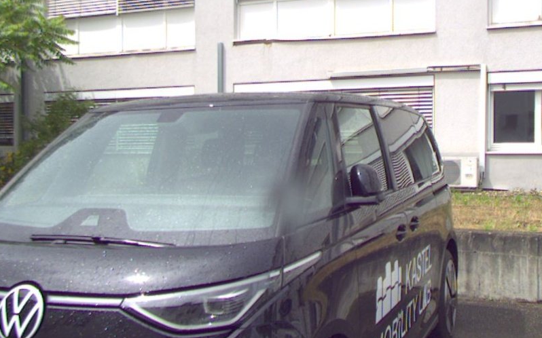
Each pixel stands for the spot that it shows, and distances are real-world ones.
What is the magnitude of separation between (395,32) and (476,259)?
6784 millimetres

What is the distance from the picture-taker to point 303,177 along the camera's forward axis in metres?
2.98

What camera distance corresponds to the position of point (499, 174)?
12084 mm

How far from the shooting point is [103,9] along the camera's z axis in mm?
15842

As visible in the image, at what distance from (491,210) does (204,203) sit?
17.7 feet

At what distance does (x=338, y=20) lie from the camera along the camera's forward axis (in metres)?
13.5

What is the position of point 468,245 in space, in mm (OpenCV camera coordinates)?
(2075, 773, 7016)

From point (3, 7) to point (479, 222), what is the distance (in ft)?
32.5

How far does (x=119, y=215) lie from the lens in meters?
2.93

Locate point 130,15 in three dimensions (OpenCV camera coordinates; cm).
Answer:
(-322, -341, 1562)

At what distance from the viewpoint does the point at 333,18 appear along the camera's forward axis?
13.5 metres

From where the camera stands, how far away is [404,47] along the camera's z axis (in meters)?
12.7

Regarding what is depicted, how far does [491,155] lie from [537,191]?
1.37m

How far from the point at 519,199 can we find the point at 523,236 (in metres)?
3.64

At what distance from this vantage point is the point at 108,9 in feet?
51.6

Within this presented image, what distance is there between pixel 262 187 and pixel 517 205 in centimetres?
563

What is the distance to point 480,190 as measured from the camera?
1143 centimetres

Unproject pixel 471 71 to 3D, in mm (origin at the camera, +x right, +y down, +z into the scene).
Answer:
(3685, -1724, 12232)
